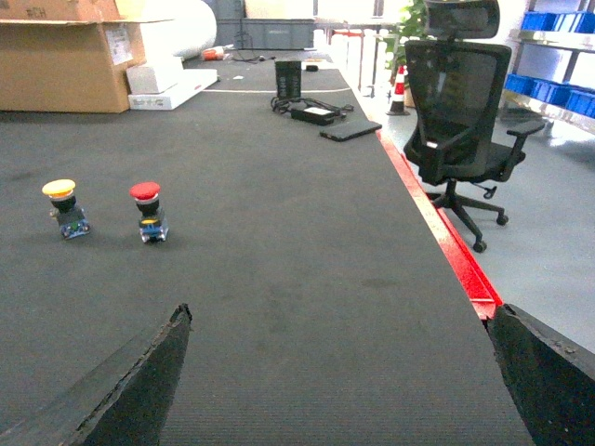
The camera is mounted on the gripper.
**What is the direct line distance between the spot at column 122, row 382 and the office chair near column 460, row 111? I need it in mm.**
Approx. 1855 mm.

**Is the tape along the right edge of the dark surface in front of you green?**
No, it's red.

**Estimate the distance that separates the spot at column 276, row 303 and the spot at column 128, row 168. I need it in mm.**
Approx. 531 mm.

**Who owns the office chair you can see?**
I can't tell who owns the chair from this photo.

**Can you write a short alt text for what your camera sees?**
A robot gripper's view over a dark work surface with two small capped objects and an office chair beside it.

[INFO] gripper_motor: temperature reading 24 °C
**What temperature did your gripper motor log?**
The log shows a gripper motor temperature of 24 °C.

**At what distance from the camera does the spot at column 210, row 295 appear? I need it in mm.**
Approx. 433 mm.

